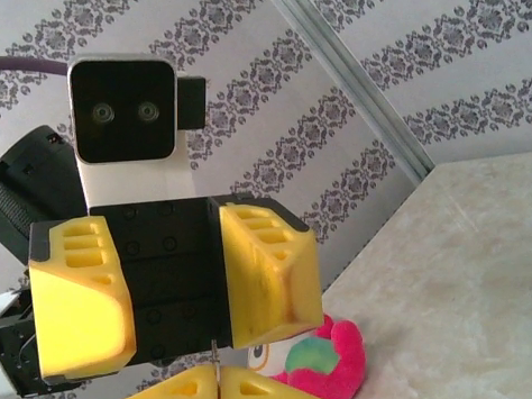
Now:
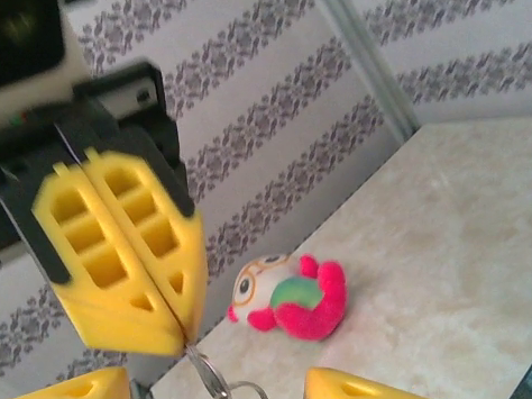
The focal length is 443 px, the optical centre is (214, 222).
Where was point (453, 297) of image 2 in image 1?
[480, 355]
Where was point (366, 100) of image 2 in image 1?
[374, 145]
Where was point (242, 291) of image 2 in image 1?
[257, 355]
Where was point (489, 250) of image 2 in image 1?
[515, 300]
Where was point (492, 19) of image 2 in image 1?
[490, 57]
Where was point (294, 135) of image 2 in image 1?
[303, 186]
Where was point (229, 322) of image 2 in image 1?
hidden
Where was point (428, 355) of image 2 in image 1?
out of view
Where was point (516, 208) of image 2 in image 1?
out of view
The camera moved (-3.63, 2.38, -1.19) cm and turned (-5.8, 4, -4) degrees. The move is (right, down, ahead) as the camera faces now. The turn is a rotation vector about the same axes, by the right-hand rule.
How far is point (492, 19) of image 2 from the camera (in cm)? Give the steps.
In image 1: (490, 57)
Lens distortion: small
Without the rotation = (490, 57) rotated by (5.8, -4, 4) degrees = (471, 31)
Shift in x = 471 - 492 = -21 px
Pixels from centre = 471 - 214 = 257 px
Depth = (focal length * move right - pixels from centre * move ahead) / shift = (443 * (-3.63) - 257 * (-1.19)) / (-21) = (-1608.09 - (-305.83)) / (-21) = -1302.26 / (-21) = 62.0 cm
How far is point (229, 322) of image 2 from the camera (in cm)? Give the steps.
In image 1: hidden, so can't triangulate
Depth ~ 74.8 cm
